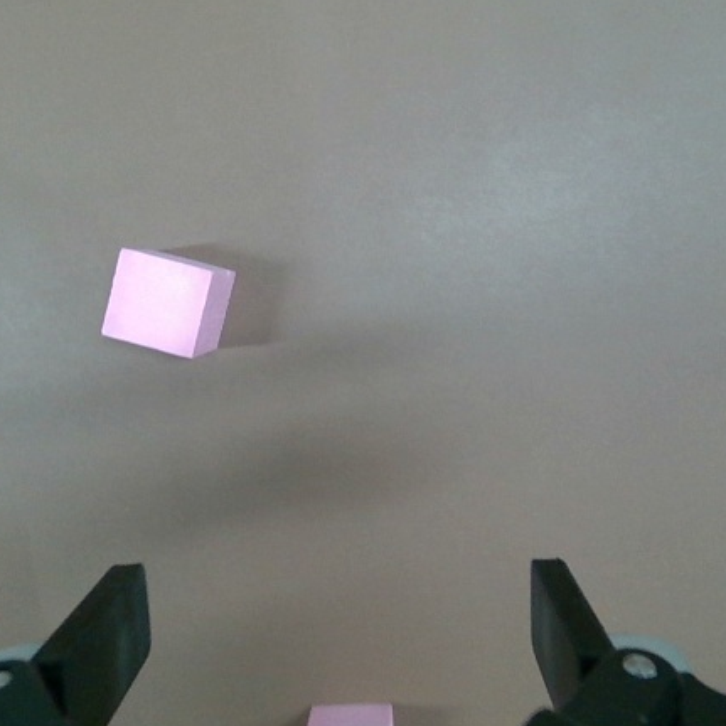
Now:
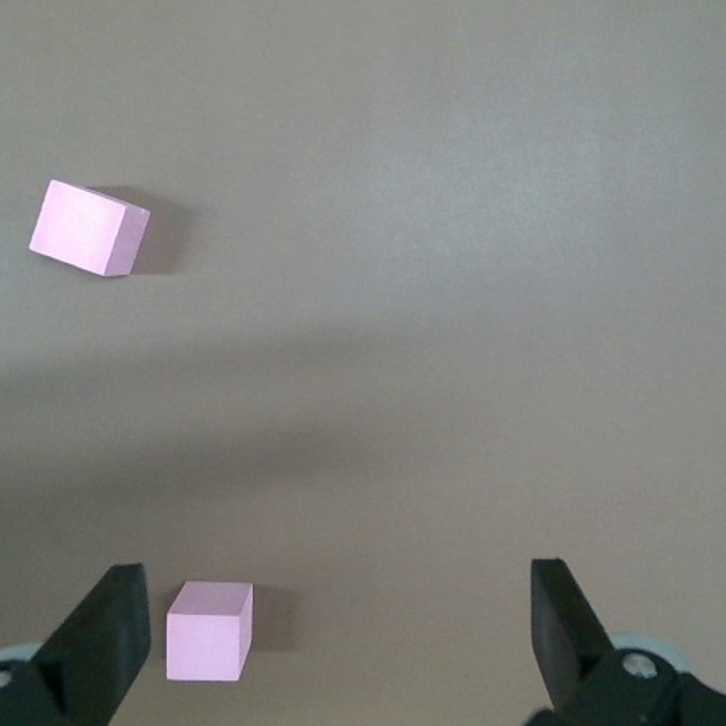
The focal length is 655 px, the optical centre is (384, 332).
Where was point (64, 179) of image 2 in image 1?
[135, 245]
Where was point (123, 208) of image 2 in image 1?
[206, 272]
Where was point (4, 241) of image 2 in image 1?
[71, 325]
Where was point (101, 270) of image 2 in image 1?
[189, 352]
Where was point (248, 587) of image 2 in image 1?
[387, 708]
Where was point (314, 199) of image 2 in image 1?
[429, 239]
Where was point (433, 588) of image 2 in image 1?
hidden
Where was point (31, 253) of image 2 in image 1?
[104, 338]
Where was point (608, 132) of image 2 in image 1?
out of view
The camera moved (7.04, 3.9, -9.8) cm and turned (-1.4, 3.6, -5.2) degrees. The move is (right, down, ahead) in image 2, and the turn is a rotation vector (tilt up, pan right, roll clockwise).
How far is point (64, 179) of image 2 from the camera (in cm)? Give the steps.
Same point in image 1: (135, 245)
Lens distortion: small
With the camera's turn undone = (135, 245) rotated by (1.4, -3.6, 5.2) degrees = (96, 201)
Disparity in x = 96 - 64 = 32 px
Pixels from centre = 96 - 384 = -288 px
Depth = (focal length · move right - pixels from centre · move ahead) / disparity = (655 · 7.04 - (-288) · (-9.8)) / 32 = (4611.2 - 2822.4) / 32 = 1788.8 / 32 = 55.9 cm
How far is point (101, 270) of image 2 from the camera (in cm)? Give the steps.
Same point in image 1: (189, 352)
Lens distortion: small
With the camera's turn undone = (189, 352) rotated by (1.4, -3.6, 5.2) degrees = (143, 316)
Disparity in y = 316 - 270 = 46 px
Pixels from centre = 316 - 332 = -16 px
Depth = (focal length · move down - pixels from centre · move ahead) / disparity = (655 · 3.9 - (-16) · (-9.8)) / 46 = (2554.5 - 156.8) / 46 = 2397.7 / 46 = 52.1 cm
